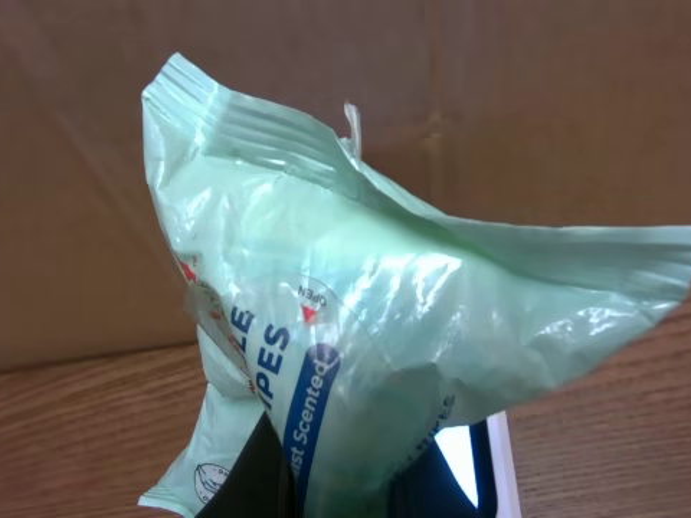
Query: whats closer to the camera the spot at pixel (667,334) or the spot at pixel (497,98)
Use a full sentence.
Result: In the comparison between the spot at pixel (667,334) and the spot at pixel (497,98), the closer to the camera is the spot at pixel (497,98).
Query: I need to know: is the spot at pixel (393,95) nearer the camera than the spot at pixel (544,403) is?
Result: yes
Query: Compare the spot at pixel (278,74) with the spot at pixel (477,212): which one is closer to the camera? Use a full sentence.
Result: From the camera's viewpoint, the closer of the spot at pixel (278,74) and the spot at pixel (477,212) is the spot at pixel (278,74).
Query: How far is the spot at pixel (265,445) from where the picture was taken? Use a full sentence.
Result: The spot at pixel (265,445) lies at roughly 73 millimeters from the camera.
Query: Distance, the spot at pixel (497,98) to the spot at pixel (544,403)? Use a full sentence.
Result: The distance separating the spot at pixel (497,98) and the spot at pixel (544,403) is roughly 158 millimeters.
